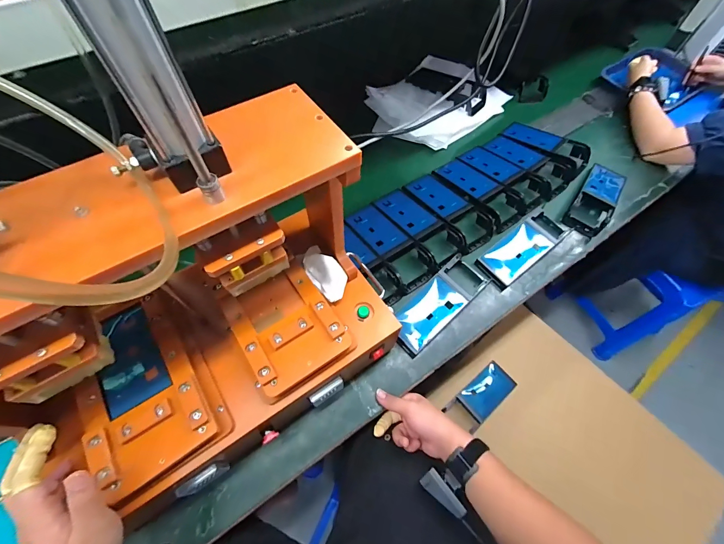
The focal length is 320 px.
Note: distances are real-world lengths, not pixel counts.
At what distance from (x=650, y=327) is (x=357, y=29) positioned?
152.6cm

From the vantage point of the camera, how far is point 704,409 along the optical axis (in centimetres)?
151.8

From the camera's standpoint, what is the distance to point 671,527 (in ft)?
2.340

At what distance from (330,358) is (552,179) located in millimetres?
689

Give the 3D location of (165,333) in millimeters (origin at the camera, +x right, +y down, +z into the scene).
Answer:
(-250, 78, 409)

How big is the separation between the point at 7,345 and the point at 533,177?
2.833 ft

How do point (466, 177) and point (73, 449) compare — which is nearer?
point (73, 449)

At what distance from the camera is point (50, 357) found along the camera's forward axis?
0.246m

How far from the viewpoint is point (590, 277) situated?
1199mm

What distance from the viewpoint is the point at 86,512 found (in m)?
0.283

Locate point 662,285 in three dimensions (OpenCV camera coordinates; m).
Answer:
(0.959, 0.044, 1.027)

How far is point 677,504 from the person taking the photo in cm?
72.0

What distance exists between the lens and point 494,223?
0.674 meters

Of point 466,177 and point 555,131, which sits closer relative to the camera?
point 466,177

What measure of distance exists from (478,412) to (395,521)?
0.364 meters

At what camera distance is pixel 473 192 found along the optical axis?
2.302 ft

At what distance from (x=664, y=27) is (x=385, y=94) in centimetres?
104.7

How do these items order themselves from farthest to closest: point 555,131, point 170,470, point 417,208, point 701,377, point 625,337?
point 701,377 → point 625,337 → point 555,131 → point 417,208 → point 170,470

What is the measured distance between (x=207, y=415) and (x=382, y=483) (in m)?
0.291

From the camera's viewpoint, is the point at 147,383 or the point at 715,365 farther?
the point at 715,365

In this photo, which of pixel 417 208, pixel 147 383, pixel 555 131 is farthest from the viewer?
pixel 555 131

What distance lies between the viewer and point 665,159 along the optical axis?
2.533 feet

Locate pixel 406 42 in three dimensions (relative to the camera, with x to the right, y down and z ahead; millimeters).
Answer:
(182, -931, 1305)
